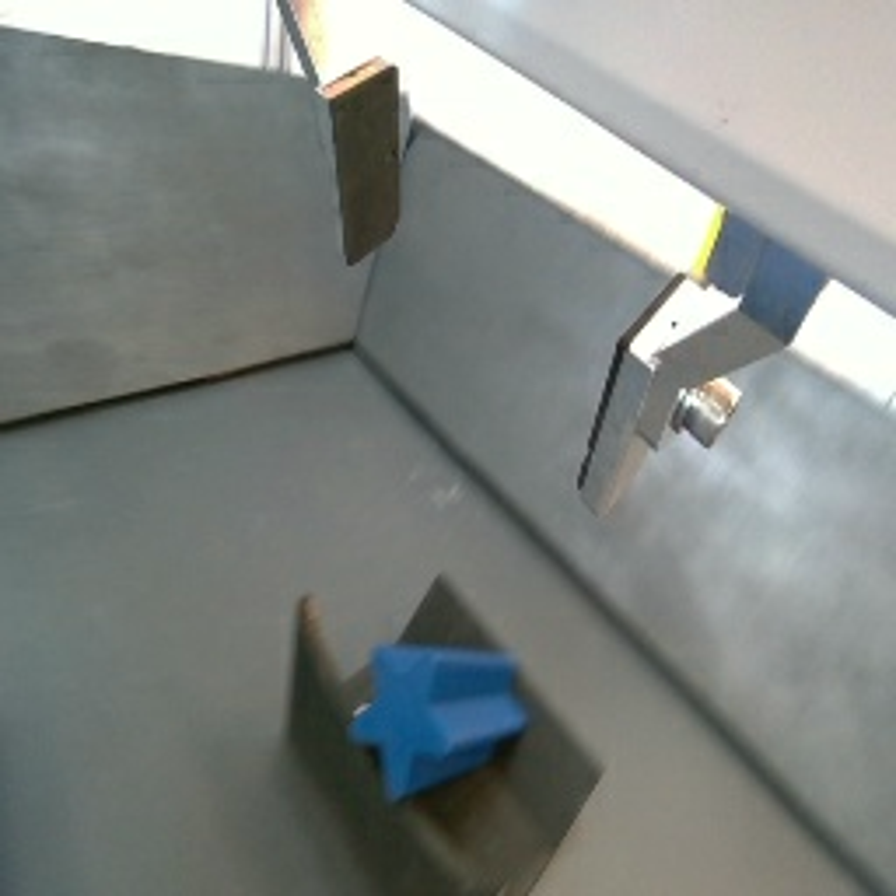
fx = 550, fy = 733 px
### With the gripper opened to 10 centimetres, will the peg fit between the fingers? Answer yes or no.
Yes.

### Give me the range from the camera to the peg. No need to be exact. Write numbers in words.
Twenty-one centimetres.

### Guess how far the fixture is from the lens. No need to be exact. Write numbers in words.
Twenty-seven centimetres.

